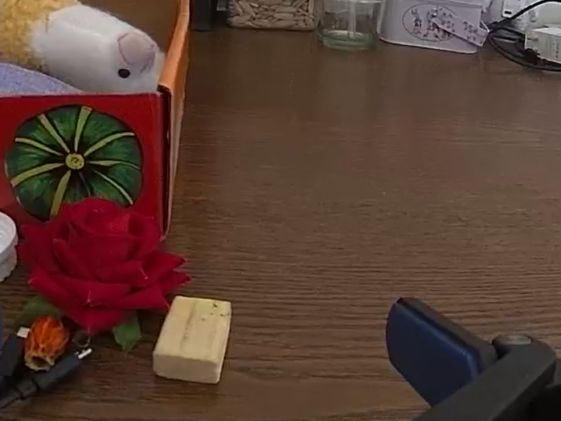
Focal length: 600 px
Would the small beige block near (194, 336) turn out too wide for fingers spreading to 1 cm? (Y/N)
Y
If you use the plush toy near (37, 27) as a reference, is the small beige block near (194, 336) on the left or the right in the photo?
Right
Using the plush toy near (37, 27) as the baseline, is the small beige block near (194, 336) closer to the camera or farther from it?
Closer
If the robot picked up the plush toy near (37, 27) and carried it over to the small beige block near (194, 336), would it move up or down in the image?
Down
